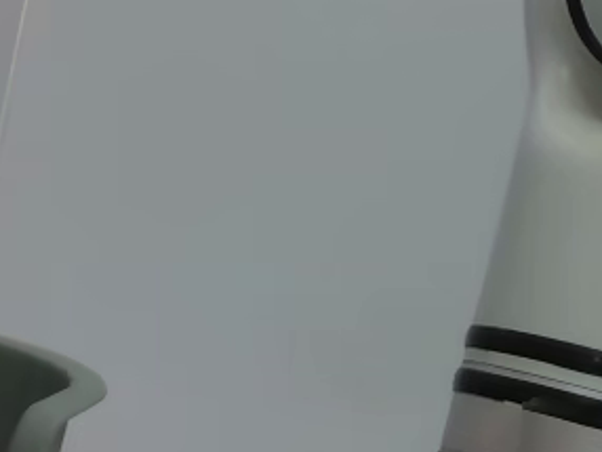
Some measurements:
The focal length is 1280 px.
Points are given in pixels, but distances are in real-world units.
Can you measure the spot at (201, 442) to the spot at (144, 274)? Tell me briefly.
Straight line: 12.6 cm.
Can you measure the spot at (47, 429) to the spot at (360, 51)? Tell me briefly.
Straight line: 61.7 cm.
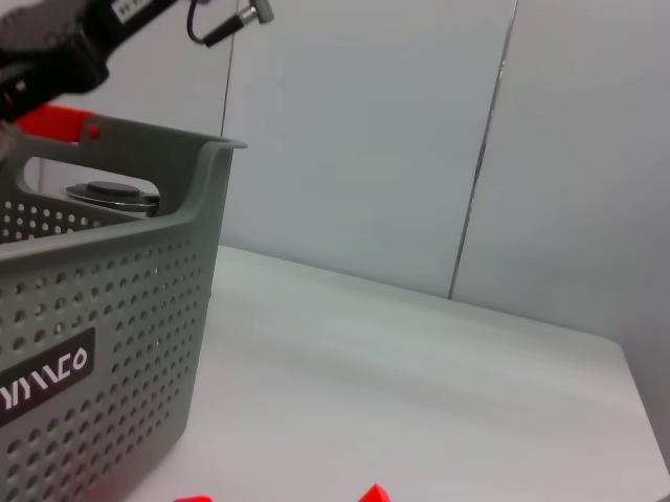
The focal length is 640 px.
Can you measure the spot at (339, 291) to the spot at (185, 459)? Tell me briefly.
Straight line: 46.3 cm.
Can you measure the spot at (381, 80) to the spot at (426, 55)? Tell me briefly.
Straight line: 6.8 cm.
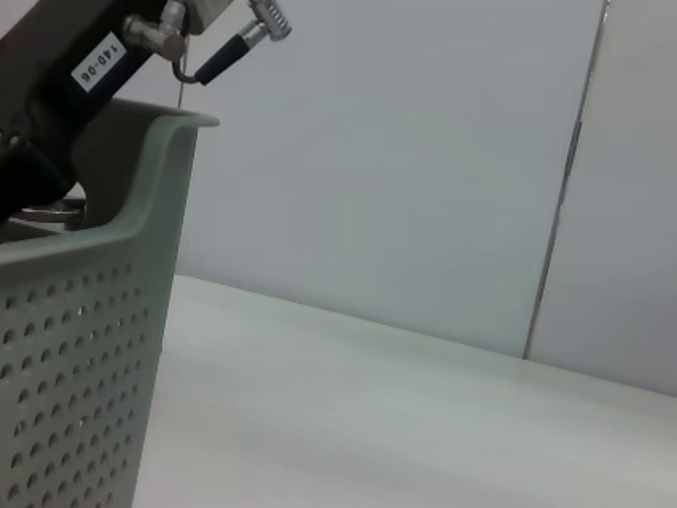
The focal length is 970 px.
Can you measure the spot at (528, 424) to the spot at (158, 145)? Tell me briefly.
Straight line: 45.0 cm.
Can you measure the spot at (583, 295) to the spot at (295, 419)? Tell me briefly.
Straight line: 36.2 cm.
